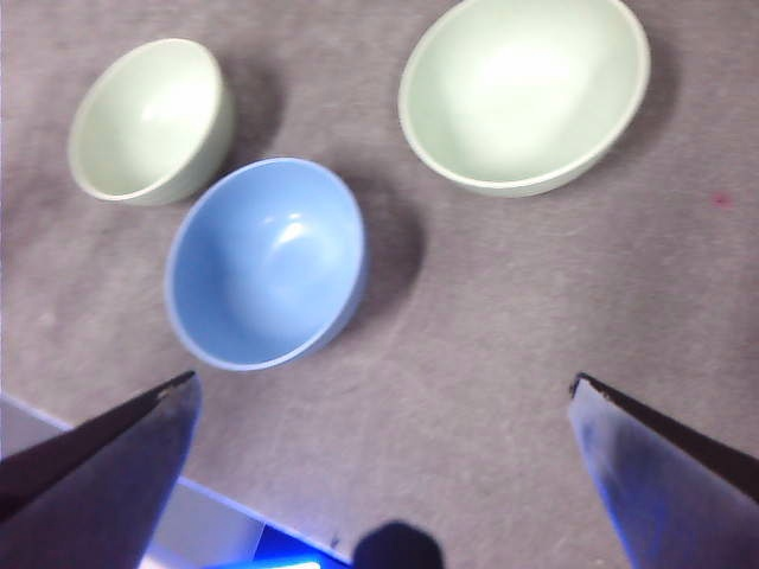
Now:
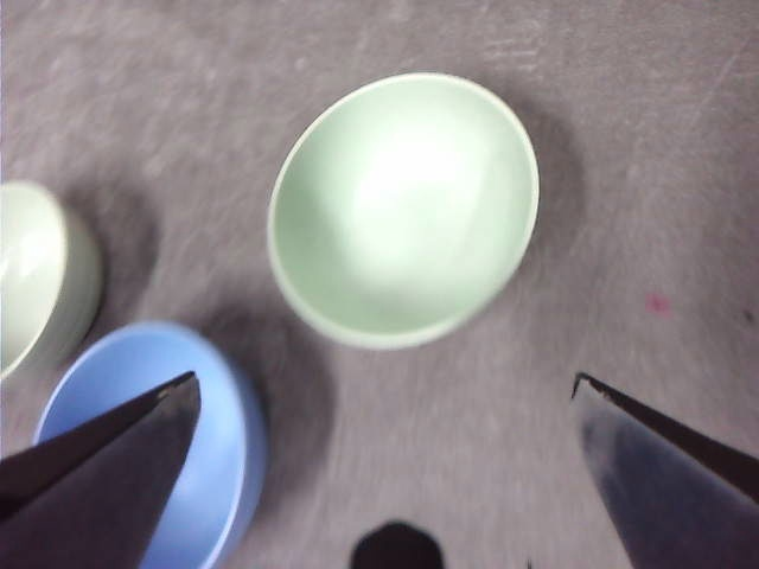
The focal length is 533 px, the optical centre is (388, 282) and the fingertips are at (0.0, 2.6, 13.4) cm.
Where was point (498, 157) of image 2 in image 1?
[608, 61]
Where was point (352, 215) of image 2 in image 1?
[465, 102]
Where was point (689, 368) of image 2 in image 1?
[739, 250]
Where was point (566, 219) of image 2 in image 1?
[655, 126]
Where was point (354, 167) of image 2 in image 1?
[473, 62]
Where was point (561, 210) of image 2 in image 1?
[651, 118]
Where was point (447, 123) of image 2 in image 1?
[565, 29]
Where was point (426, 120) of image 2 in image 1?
[546, 24]
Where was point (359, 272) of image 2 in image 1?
[466, 147]
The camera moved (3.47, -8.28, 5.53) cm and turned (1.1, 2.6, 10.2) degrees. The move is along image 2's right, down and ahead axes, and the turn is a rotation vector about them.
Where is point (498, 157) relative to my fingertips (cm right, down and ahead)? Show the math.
In image 1: (608, 61)
Lens distortion: small
Without the rotation = (608, 61) rotated by (-1.1, -2.6, -10.2) degrees = (538, 44)
Disparity in y = 44 - 157 = -113 px
Pixels from centre = 44 - 282 = -238 px
Depth = (focal length · move down - pixels from centre · move ahead) / disparity = (533 · (-8.28) - (-238) · 5.53) / (-113) = (-4413.24 - (-1316.14)) / (-113) = -3097.1 / (-113) = 27.4 cm
Right of the camera = (x - centre x) · depth / focal length = (498 - 388) · 27.4 / 533 = 5.7 cm
Down from the camera = (y - centre y) · depth / focal length = (157 - 282) · 27.4 / 533 = -6.4 cm
Offset = (right, down, depth) - fingertips = (5.7, -6.4, 27.4) - (0.0, 2.6, 13.4) = (5.7, -9.0, 14.0) cm
Would closing now pinch that exact spot? no
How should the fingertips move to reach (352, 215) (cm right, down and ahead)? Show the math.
In image 1: (465, 102)
Lens distortion: small
Without the rotation = (465, 102) rotated by (-1.1, -2.6, -10.2) degrees = (408, 105)
Disparity in y = 105 - 215 = -110 px
Pixels from centre = 105 - 282 = -177 px
Depth = (focal length · move down - pixels from centre · move ahead) / disparity = (533 · (-8.28) - (-177) · 5.53) / (-110) = (-4413.24 - (-978.81)) / (-110) = -3434.43 / (-110) = 31.2 cm
Right of the camera = (x - centre x) · depth / focal length = (352 - 388) · 31.2 / 533 = -2.1 cm
Down from the camera = (y - centre y) · depth / focal length = (215 - 282) · 31.2 / 533 = -3.9 cm
Offset = (right, down, depth) - fingertips = (-2.1, -3.9, 31.2) - (0.0, 2.6, 13.4) = (-2.1, -6.5, 17.8) cm
Would closing now pinch that exact spot? no
